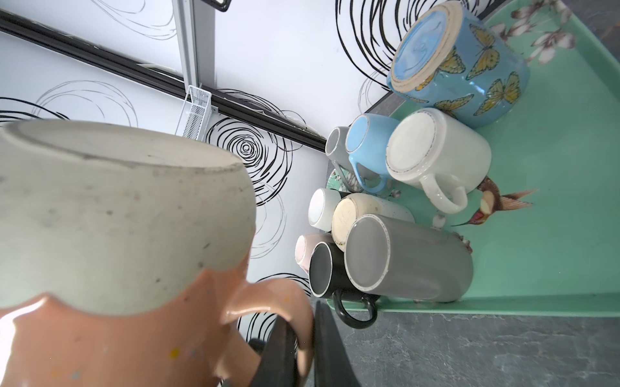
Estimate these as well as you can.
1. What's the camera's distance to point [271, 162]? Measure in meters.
About 0.664 m.
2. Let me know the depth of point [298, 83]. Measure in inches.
About 21.6 in.
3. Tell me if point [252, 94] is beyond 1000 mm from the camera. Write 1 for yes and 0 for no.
0
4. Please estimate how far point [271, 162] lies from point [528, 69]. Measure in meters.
About 0.550 m.
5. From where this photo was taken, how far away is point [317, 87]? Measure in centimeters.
About 54.5 cm.
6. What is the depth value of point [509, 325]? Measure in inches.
About 7.9 in.
